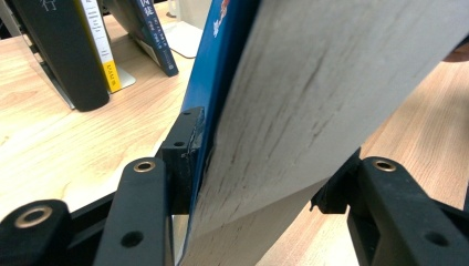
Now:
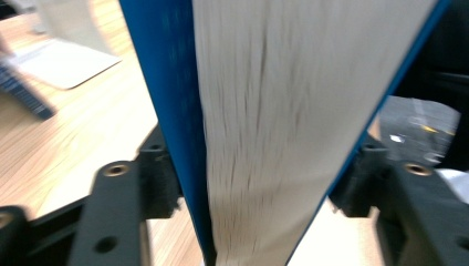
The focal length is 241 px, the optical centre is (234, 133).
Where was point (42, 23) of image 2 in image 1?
[175, 9]
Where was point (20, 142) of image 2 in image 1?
[154, 87]
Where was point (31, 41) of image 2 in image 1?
[167, 21]
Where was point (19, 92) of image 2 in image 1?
[164, 51]
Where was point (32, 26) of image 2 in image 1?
[169, 10]
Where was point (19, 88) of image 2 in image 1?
[163, 48]
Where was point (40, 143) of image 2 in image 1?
[167, 91]
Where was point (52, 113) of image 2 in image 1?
[177, 72]
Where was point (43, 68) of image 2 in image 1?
[173, 41]
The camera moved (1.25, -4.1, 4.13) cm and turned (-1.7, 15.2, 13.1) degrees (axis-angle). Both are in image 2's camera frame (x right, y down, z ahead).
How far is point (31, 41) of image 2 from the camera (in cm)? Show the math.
Match in image 1: (167, 21)
Lens distortion: small
With the camera's turn undone = (167, 21) rotated by (1.7, -15.2, -13.1) degrees = (60, 25)
Disparity in x = 60 - 31 = 29 px
Pixels from centre = 60 - 234 = -174 px
Depth = (focal length * move right - pixels from centre * move ahead) / disparity = (241 * 1.25 - (-174) * 4.13) / 29 = (301.25 - (-718.62)) / 29 = 1019.87 / 29 = 35.2 cm
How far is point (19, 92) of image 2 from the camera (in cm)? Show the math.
Match in image 1: (164, 51)
Lens distortion: small
With the camera's turn undone = (164, 51) rotated by (1.7, -15.2, -13.1) degrees = (65, 60)
Disparity in x = 65 - 19 = 46 px
Pixels from centre = 65 - 234 = -169 px
Depth = (focal length * move right - pixels from centre * move ahead) / disparity = (241 * 1.25 - (-169) * 4.13) / 46 = (301.25 - (-697.97)) / 46 = 999.22 / 46 = 21.7 cm
